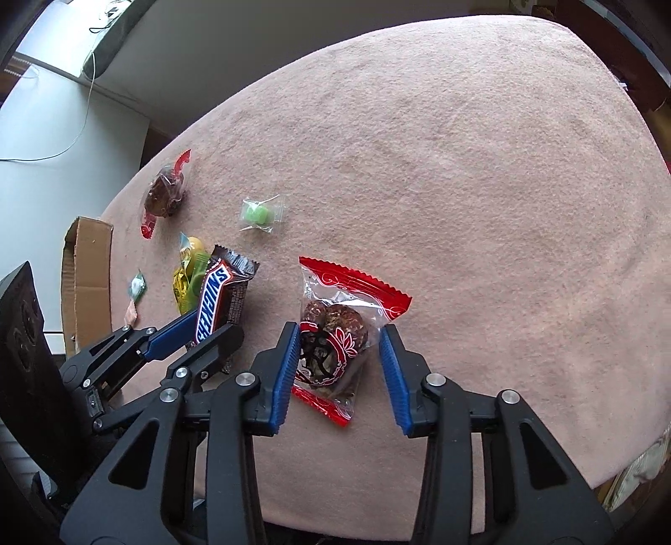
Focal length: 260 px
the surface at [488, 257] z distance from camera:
115 millimeters
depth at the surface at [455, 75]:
127 millimeters
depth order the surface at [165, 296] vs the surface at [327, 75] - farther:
the surface at [165, 296]
